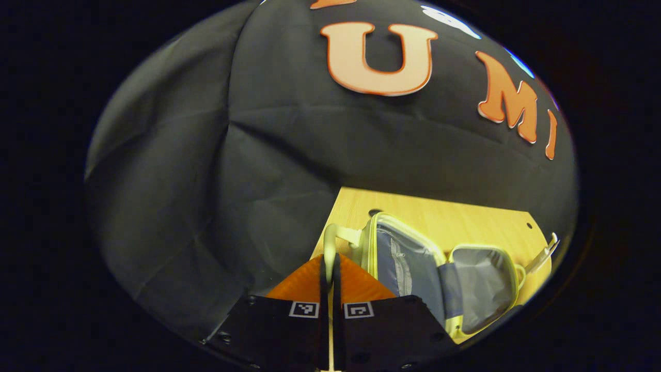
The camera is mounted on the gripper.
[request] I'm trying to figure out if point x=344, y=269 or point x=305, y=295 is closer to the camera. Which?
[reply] Point x=305, y=295.
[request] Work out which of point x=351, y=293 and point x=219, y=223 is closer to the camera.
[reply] Point x=351, y=293.
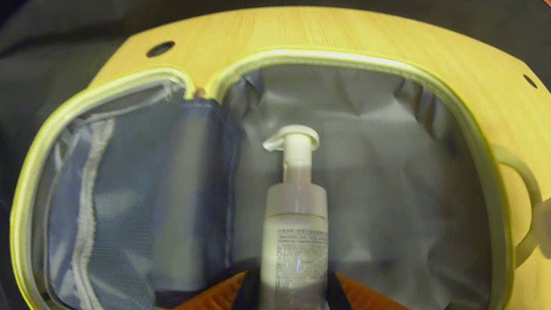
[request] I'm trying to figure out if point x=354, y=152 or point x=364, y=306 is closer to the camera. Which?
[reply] Point x=364, y=306.
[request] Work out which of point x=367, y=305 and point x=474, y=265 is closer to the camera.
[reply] Point x=367, y=305.
